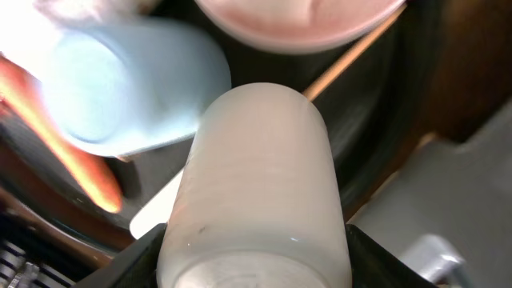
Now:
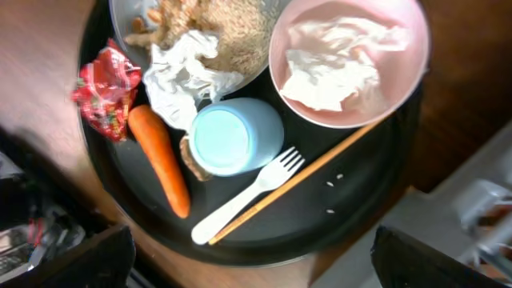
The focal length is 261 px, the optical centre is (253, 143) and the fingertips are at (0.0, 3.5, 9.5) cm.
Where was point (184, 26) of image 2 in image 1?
out of view
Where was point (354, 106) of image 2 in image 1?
[332, 10]
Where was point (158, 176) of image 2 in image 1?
[64, 161]
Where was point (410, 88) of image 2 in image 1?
out of view
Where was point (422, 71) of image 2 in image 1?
out of view
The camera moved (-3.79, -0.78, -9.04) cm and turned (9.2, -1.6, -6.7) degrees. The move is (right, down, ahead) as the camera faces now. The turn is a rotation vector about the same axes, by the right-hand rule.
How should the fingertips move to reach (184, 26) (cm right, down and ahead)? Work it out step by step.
In image 1: out of view, so can't triangulate
Depth by eye ≈ 26.0 cm
Right of the camera ≈ -7.0 cm
Down from the camera ≈ -11.8 cm
Offset = (right, down, depth) - fingertips = (-7.0, -11.8, 26.0) - (0.0, 3.5, 9.5) = (-7.0, -15.3, 16.5) cm
Between the fingers? no
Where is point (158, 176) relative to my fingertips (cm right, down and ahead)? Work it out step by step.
In image 1: (64, 161)
Lens distortion: small
Corrected for the turn = (64, 161) rotated by (-9.2, 1.6, 6.7) degrees = (69, 181)
Shift in x = 69 - 158 = -89 px
Pixels from centre = 69 - 253 = -184 px
Depth = (focal length · move right - pixels from centre · move ahead) / shift = (261 · (-3.79) - (-184) · (-9.04)) / (-89) = (-989.19 - 1663.36) / (-89) = -2652.55 / (-89) = 29.8 cm
Right of the camera = (x - centre x) · depth / focal length = (158 - 253) · 29.8 / 261 = -10.8 cm
Down from the camera = (y - centre y) · depth / focal length = (176 - 143) · 29.8 / 261 = 3.8 cm
Offset = (right, down, depth) - fingertips = (-10.8, 3.8, 29.8) - (0.0, 3.5, 9.5) = (-10.8, 0.3, 20.3) cm
Between the fingers? no
